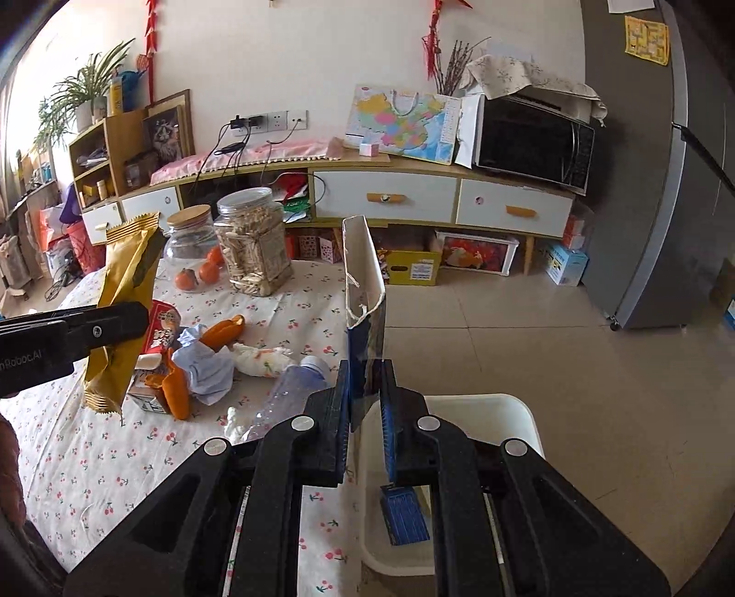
[request] Along the camera's optical axis, how much farther is the spot at pixel [574, 226] than the spot at pixel [194, 269], in meters?
[reply] 0.472
[request] the depth at the spot at pixel [327, 198], in meters?
[reply] 0.895
[request] From the camera's point of view, is the spot at pixel [230, 312] or the spot at pixel [271, 445] farther away?
[reply] spot at pixel [230, 312]
[request] does the camera sit more than 1.9 m from the spot at pixel [500, 305]
[reply] No
[request] Determine the distance from the spot at pixel [327, 198] to the spot at pixel [194, 269]. In meters, please.
[reply] 0.569
[request] Find the real distance, not the image one, between the spot at pixel [179, 118] and the spot at pixel [271, 445]. In meters, please.
[reply] 1.453
